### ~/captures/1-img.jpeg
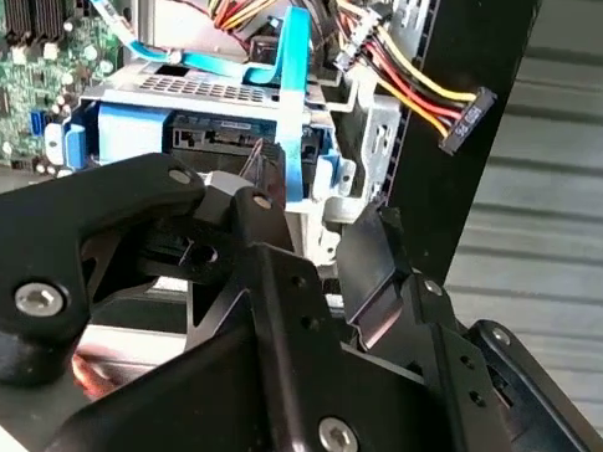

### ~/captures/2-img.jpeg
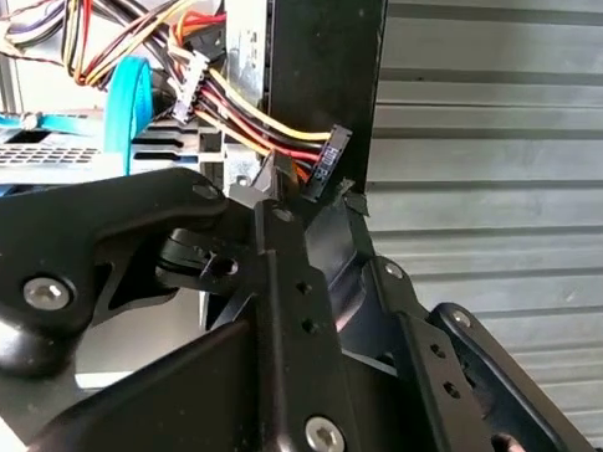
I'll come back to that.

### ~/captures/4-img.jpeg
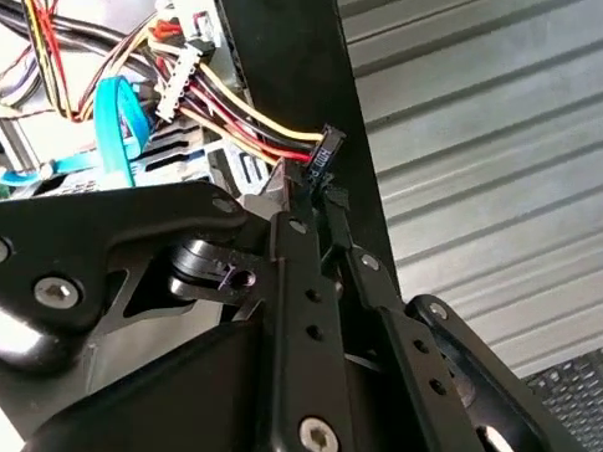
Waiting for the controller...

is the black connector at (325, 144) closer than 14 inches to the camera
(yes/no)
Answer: yes
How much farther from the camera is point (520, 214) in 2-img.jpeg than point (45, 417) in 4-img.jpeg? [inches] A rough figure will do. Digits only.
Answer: 14
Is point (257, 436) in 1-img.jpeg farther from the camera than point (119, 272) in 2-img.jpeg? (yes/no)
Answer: no
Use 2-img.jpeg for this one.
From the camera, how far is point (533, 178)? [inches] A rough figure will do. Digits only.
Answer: 16
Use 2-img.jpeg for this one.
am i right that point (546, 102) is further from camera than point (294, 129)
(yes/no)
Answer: yes
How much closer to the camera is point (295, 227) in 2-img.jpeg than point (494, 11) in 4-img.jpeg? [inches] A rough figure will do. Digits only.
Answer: 9
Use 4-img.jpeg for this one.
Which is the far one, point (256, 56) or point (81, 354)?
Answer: point (256, 56)
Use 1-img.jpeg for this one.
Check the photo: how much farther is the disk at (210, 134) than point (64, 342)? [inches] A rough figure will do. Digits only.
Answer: 6
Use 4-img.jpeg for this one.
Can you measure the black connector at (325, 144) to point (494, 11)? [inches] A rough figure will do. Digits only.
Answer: 11
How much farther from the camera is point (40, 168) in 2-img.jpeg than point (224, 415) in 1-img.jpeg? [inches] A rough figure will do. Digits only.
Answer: 5
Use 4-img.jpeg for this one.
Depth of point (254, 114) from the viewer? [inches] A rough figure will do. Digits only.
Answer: 6
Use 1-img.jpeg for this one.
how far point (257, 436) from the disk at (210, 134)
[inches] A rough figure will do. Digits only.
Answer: 6
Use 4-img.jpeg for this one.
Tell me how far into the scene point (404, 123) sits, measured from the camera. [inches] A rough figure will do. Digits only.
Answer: 15
